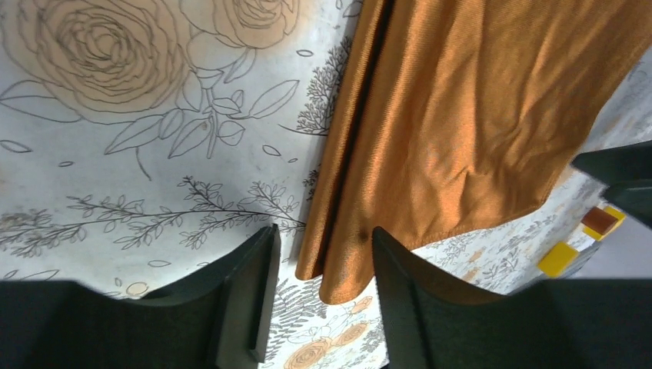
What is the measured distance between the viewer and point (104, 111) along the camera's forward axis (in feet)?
0.295

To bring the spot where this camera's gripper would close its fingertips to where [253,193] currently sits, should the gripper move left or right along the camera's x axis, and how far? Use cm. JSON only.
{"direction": "left", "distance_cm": 2.8}

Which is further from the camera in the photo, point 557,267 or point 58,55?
point 557,267

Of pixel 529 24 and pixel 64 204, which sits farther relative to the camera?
pixel 529 24

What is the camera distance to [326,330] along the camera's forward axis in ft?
0.789

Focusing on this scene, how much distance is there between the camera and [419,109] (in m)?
0.149

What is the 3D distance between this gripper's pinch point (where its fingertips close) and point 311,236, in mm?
10

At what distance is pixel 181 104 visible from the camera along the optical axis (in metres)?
0.099

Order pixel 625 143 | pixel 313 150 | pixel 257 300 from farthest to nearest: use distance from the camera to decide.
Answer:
pixel 625 143 > pixel 313 150 > pixel 257 300

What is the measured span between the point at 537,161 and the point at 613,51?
0.082 metres

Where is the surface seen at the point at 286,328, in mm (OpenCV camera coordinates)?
(-26, 89, 208)

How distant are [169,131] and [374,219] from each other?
0.327 feet

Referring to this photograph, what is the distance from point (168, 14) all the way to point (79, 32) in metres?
0.021

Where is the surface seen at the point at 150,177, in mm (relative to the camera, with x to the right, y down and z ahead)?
(-58, -3, 107)

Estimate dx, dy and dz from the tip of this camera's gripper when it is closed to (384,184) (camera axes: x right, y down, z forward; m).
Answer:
(0.029, -0.020, 0.007)

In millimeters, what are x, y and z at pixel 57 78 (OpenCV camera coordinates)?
(-67, -27, 81)

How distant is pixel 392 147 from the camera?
0.145m

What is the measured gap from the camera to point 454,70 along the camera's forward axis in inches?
5.81

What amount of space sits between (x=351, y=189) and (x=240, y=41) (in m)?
0.075

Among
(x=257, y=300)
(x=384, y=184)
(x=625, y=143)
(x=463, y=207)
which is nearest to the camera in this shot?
(x=257, y=300)

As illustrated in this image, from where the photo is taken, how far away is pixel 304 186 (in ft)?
0.478

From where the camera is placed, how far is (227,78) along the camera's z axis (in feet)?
0.335

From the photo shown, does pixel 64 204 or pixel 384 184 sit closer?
pixel 64 204

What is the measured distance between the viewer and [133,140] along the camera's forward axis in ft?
0.322

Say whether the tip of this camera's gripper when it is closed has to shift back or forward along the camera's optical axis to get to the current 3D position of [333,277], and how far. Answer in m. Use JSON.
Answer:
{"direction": "forward", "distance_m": 0.019}

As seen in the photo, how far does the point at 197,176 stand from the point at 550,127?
231 mm

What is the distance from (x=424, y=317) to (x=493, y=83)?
5.74 inches
